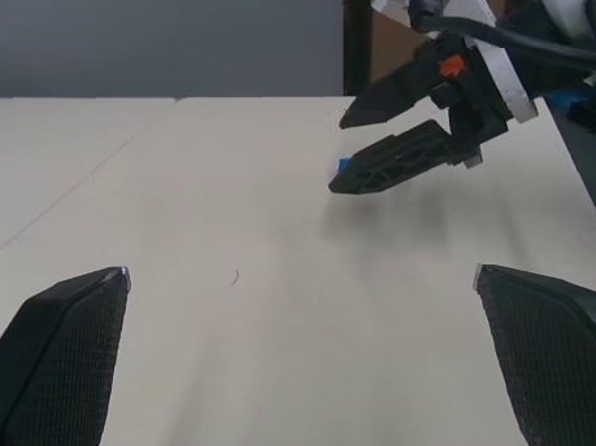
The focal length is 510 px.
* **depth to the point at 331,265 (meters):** 0.319
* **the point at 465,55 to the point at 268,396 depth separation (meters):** 0.037
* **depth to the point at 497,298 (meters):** 0.097
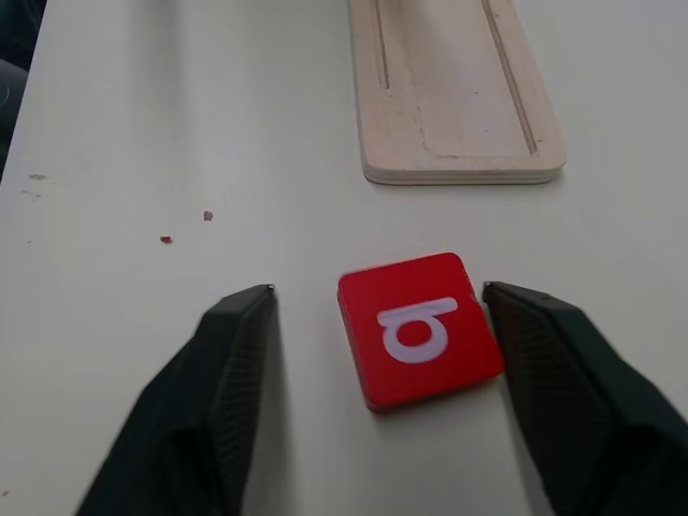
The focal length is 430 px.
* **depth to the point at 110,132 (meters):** 0.140
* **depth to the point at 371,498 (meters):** 0.091
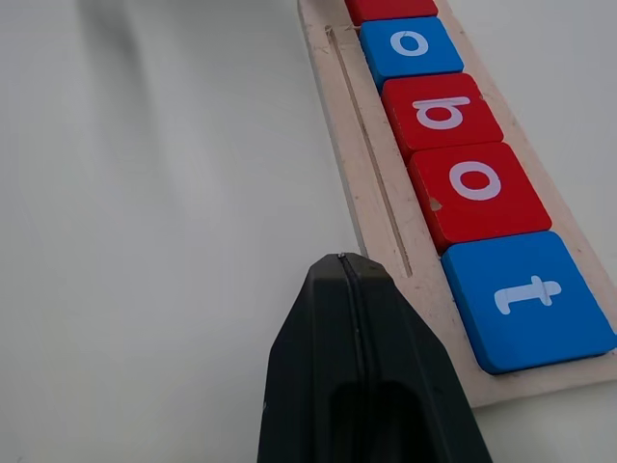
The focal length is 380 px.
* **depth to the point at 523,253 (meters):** 0.100
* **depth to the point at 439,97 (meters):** 0.126
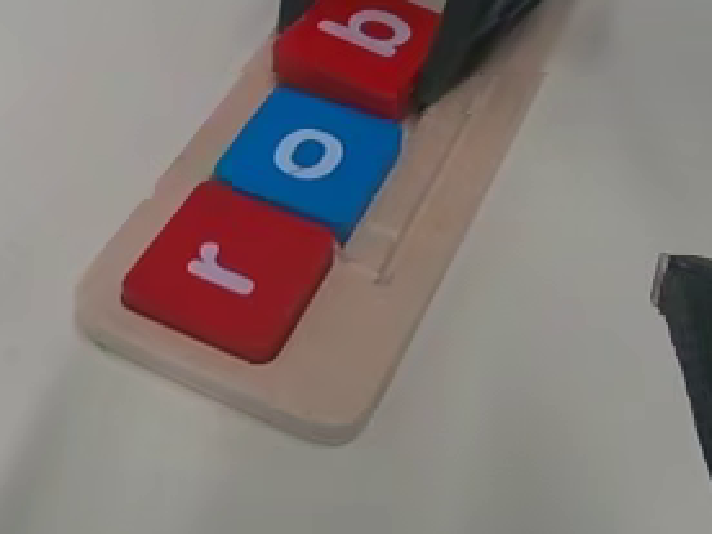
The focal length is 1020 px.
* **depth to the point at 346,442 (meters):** 0.186
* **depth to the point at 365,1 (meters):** 0.236
